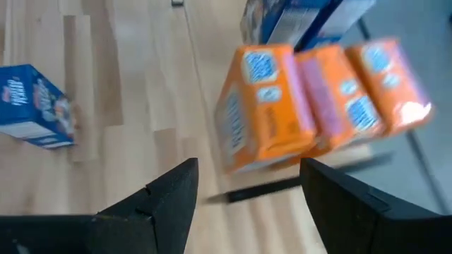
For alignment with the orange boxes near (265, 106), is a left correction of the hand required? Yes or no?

No

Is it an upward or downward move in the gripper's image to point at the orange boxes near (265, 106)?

Up

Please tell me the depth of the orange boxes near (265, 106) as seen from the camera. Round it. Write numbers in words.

Fourteen centimetres

